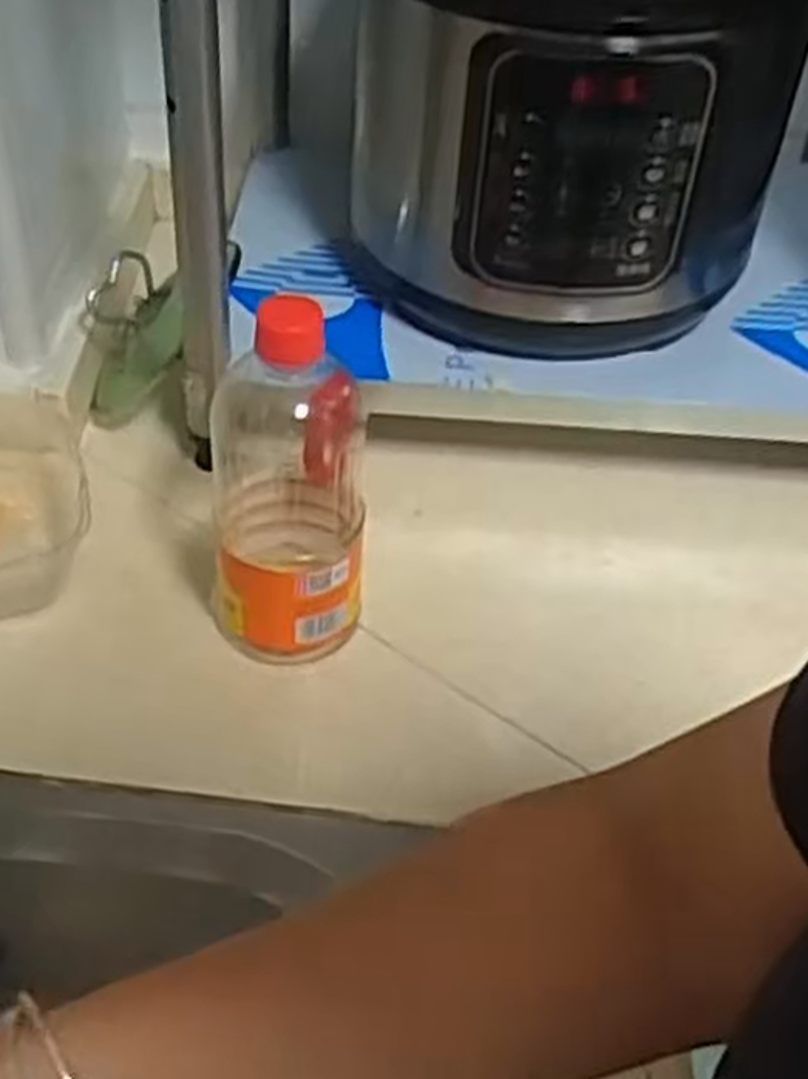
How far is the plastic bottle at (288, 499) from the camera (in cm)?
66.0
